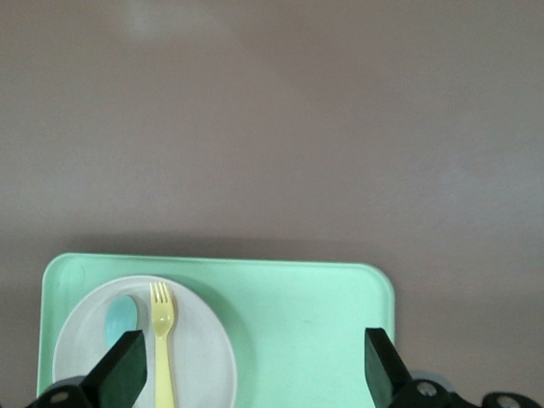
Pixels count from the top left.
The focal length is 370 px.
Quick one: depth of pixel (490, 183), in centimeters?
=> 36.0 cm
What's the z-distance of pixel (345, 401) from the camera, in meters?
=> 0.371 m
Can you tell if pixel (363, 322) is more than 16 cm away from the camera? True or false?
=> true
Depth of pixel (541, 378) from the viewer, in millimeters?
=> 348 mm
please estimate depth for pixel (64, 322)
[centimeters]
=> 41.8 cm
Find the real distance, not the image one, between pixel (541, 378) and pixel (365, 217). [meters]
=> 0.224 m
